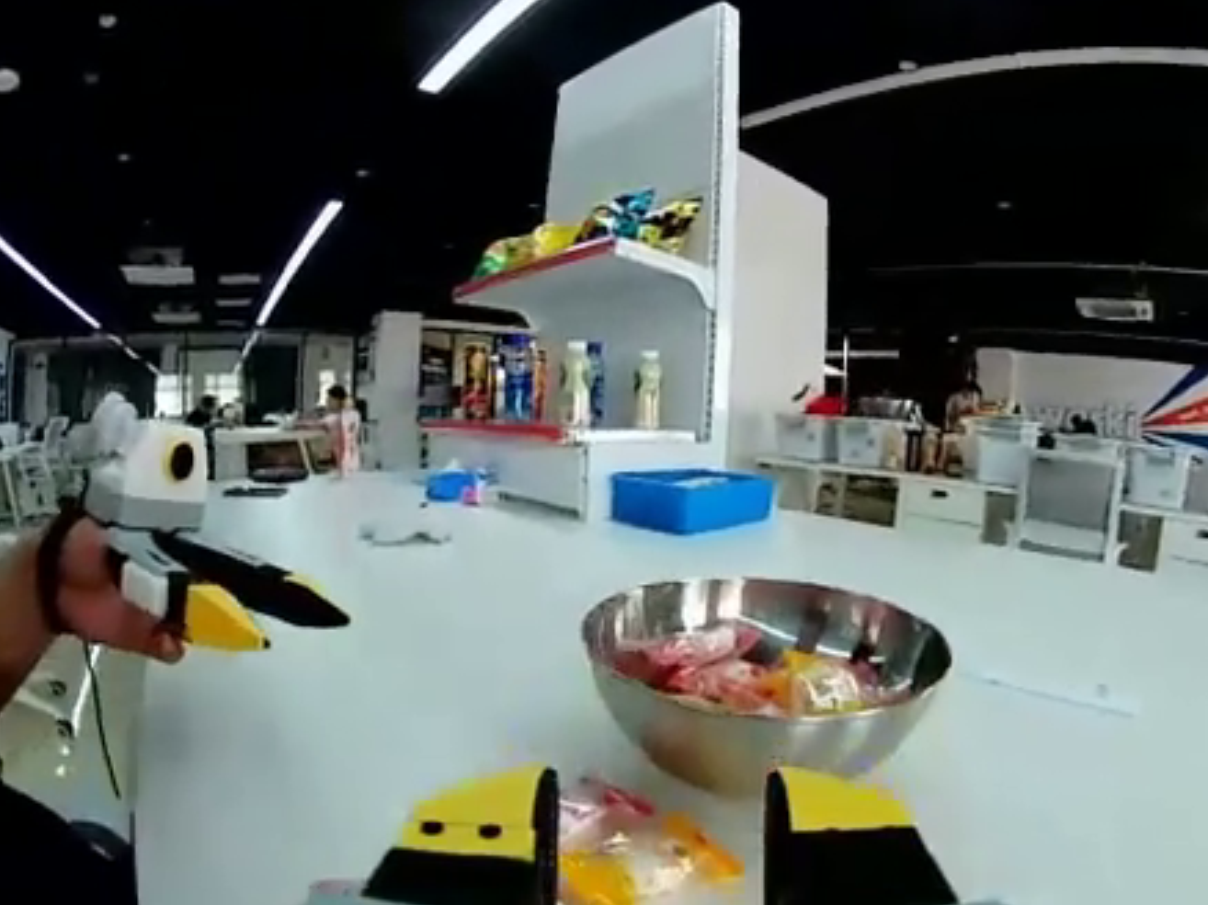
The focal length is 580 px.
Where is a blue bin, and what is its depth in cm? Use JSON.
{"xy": [668, 498], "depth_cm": 99.6}
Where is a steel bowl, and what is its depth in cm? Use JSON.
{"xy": [723, 751], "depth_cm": 22.8}
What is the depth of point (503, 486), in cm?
126.8
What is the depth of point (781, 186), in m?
3.186
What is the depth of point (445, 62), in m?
1.990
